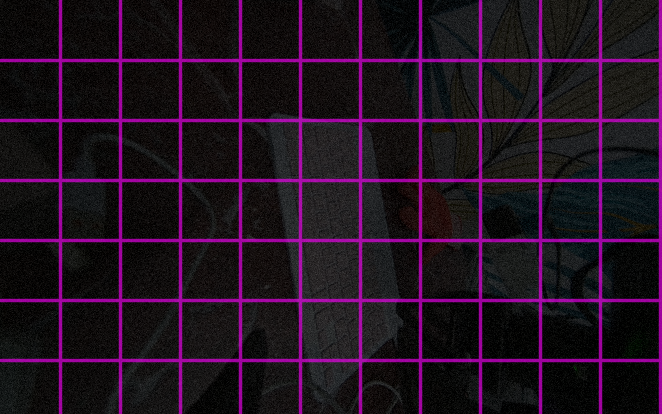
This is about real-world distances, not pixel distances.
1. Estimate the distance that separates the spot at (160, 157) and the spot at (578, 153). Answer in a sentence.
They're about 53.9 centimetres apart.
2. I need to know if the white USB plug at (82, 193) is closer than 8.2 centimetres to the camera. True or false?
False
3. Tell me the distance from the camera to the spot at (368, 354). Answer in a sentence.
Its depth is about 25.6 centimetres.
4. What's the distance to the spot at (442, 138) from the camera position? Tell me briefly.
Estimated at 47.4 centimetres.
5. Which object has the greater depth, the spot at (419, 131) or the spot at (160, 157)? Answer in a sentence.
The spot at (419, 131) sits farther back.
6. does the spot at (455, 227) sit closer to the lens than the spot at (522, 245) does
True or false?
False
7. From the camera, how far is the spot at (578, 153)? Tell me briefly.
35.8 centimetres or so.
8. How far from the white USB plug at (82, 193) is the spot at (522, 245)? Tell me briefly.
About 31.4 centimetres apart.
